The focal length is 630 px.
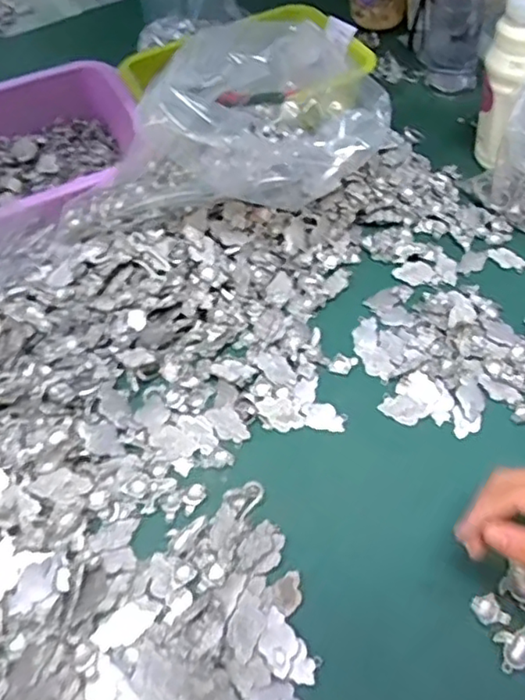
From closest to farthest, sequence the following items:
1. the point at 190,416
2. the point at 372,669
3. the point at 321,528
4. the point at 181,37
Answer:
1. the point at 372,669
2. the point at 321,528
3. the point at 190,416
4. the point at 181,37

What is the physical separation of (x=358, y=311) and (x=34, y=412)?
10.70 inches

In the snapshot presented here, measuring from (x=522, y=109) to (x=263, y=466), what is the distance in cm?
37.7

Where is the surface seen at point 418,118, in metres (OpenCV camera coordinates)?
(0.194, -0.290, 0.732)

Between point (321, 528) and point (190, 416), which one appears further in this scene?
point (190, 416)

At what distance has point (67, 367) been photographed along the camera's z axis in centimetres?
53.9

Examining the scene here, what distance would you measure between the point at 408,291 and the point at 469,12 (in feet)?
1.22

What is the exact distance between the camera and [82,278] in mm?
585

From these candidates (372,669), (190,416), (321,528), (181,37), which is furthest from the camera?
(181,37)

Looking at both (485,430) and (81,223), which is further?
(81,223)

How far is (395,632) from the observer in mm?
425

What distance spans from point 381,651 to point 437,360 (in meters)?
0.21

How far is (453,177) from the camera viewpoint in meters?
0.64

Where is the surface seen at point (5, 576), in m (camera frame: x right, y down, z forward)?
(-0.161, 0.140, 0.467)

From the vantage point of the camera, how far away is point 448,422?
0.49 meters

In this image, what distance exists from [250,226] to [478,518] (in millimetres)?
335

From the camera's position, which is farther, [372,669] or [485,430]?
[485,430]

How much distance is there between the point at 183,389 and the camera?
1.772 feet

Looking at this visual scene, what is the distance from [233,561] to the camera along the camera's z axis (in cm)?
46.2

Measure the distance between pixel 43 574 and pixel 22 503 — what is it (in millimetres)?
53

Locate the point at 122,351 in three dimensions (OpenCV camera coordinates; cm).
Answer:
(-11.4, -0.3, 55.4)

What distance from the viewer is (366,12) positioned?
82.7 centimetres

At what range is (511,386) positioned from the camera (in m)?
0.50
